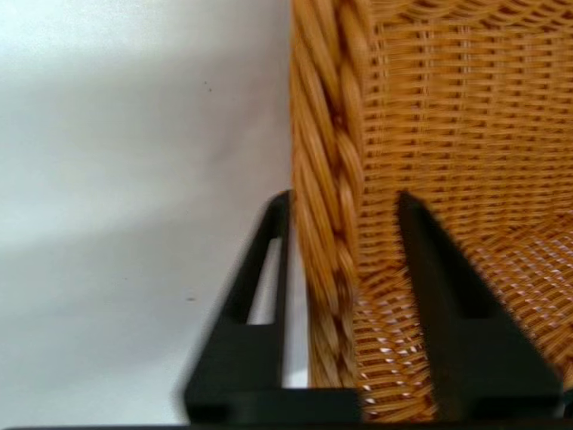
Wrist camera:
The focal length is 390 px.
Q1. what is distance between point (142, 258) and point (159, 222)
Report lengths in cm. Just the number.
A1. 1.7

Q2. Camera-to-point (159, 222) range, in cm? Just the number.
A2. 15.7

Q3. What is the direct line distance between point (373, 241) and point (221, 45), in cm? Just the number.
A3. 10.1

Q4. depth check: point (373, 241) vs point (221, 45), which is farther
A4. point (373, 241)

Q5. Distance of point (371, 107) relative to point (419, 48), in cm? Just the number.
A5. 2.9

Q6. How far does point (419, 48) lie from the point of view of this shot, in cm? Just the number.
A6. 14.6

